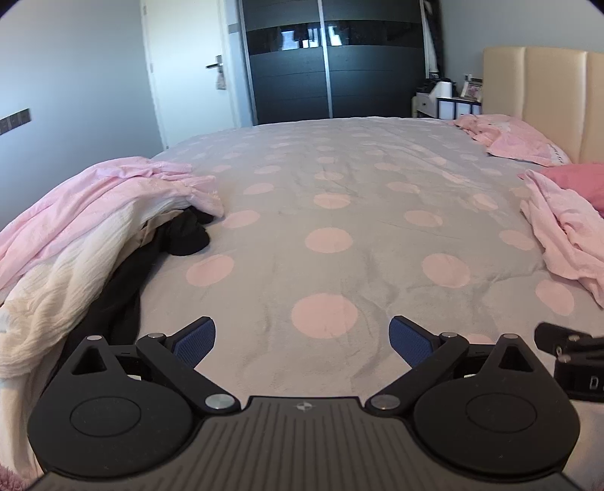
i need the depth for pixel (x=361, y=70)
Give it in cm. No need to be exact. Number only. 201
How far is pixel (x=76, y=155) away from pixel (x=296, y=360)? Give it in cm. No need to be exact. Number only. 205
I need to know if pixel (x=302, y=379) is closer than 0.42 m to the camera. Yes
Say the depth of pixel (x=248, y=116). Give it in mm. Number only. 2280
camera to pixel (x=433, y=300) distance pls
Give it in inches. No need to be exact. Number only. 12
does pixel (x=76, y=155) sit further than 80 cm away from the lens Yes
